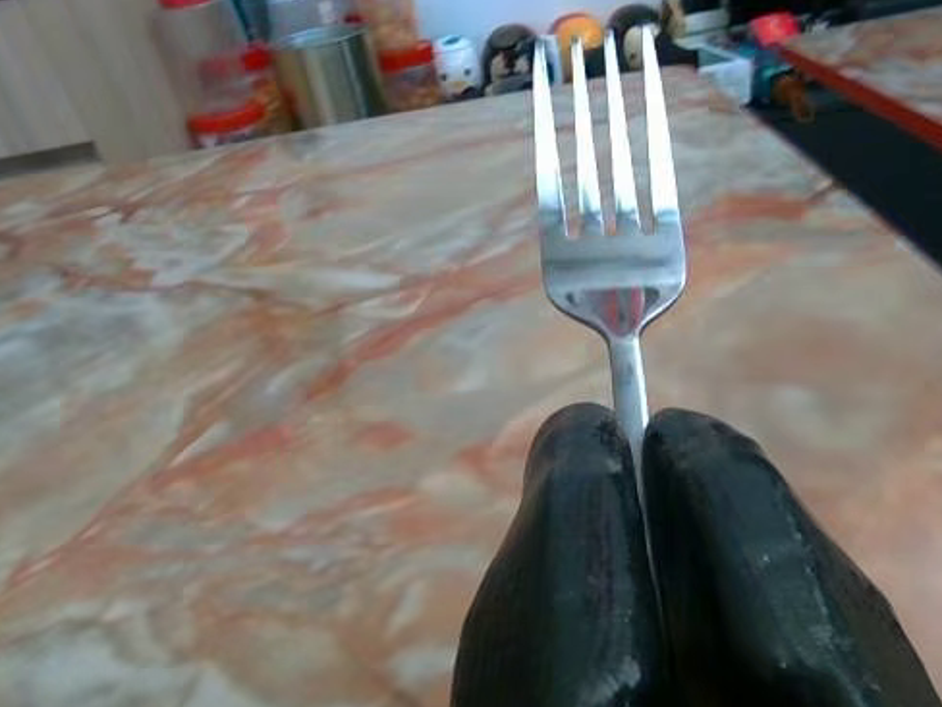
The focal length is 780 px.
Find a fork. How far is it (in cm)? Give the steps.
Location: (616, 279)
Opposite edges: (541, 261), (684, 245)
Span in pixels = sqrt((684 - 541)^2 + (261 - 245)^2) = 144 px
Actual span ≈ 2.3 cm
Depth = focal length * actual span / span in pixels = 780 * 2.3 / 144 = 12.5 cm
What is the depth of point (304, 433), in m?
0.280
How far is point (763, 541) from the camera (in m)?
0.066
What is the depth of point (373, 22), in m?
0.927
